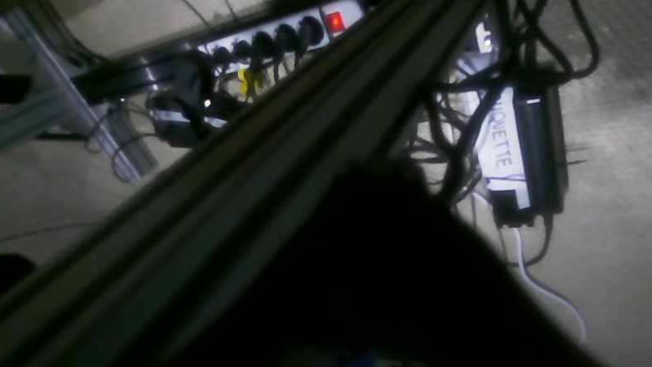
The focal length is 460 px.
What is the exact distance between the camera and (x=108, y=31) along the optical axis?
34.14 inches

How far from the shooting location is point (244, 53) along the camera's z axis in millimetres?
743

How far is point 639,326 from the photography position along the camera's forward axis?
693mm

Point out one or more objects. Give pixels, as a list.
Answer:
- red switch (336, 22)
- metal frame rail (201, 195)

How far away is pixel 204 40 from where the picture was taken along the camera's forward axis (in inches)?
30.75

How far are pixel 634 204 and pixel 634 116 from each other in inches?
5.28

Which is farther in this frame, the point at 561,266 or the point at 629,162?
the point at 561,266

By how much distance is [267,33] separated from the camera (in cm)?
70.2

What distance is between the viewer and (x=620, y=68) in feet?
1.746

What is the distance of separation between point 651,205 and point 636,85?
0.589ft

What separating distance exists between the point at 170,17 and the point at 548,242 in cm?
70.5

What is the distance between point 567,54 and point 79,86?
86.0 centimetres

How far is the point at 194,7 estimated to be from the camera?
0.763 metres

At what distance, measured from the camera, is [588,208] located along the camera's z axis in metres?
0.636

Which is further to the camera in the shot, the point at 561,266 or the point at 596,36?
the point at 561,266

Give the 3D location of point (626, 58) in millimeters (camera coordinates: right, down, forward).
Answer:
(365, -153, 525)

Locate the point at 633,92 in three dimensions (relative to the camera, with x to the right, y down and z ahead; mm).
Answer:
(386, -116, 538)
